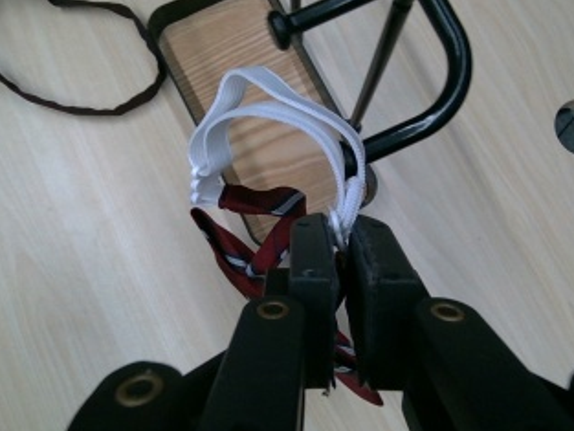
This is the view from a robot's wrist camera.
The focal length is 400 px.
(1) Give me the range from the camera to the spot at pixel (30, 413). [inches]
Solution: 11.3
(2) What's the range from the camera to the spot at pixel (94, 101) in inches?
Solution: 12.4
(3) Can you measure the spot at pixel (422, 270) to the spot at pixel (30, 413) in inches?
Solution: 12.0
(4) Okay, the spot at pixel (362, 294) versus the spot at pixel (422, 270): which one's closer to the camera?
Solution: spot at pixel (362, 294)
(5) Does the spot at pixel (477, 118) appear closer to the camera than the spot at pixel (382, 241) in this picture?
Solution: no
